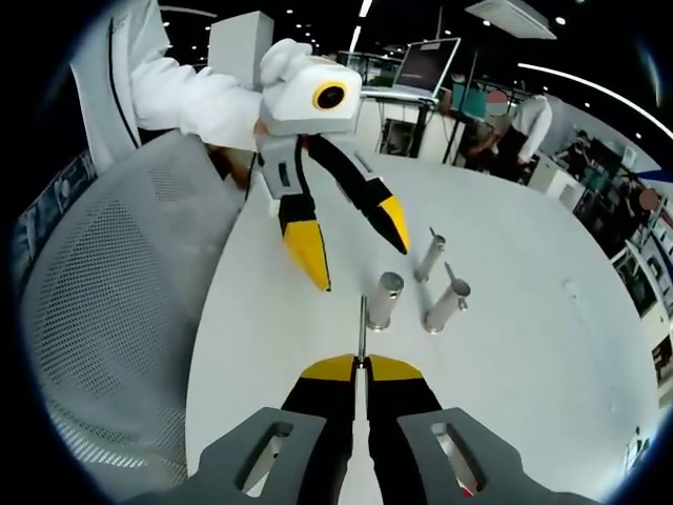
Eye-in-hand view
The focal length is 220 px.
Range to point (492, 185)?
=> About 0.537 m.
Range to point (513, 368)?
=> About 0.177 m.
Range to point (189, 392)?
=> About 0.132 m.
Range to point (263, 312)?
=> About 0.205 m.
